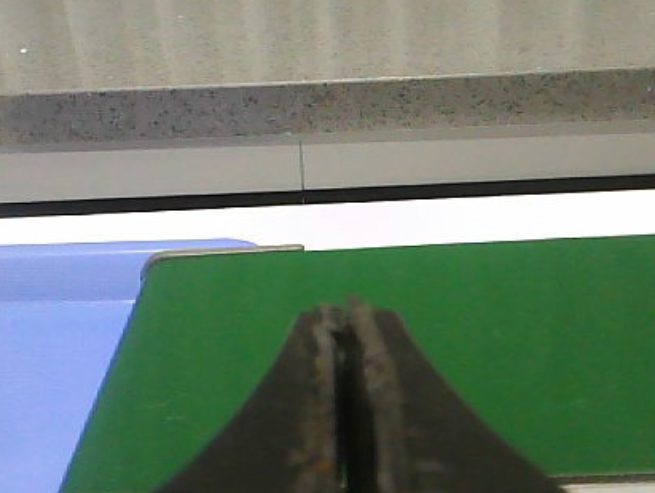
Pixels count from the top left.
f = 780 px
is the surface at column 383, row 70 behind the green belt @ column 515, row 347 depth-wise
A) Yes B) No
A) Yes
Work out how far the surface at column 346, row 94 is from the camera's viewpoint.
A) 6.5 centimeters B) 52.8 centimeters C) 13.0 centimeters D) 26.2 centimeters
B) 52.8 centimeters
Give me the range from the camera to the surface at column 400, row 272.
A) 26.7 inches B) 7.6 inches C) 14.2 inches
C) 14.2 inches
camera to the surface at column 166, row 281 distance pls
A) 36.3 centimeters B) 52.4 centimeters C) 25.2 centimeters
A) 36.3 centimeters
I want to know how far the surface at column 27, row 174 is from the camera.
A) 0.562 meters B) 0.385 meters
A) 0.562 meters
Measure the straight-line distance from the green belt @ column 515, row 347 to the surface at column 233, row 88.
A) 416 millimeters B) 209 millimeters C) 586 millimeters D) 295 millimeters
D) 295 millimeters
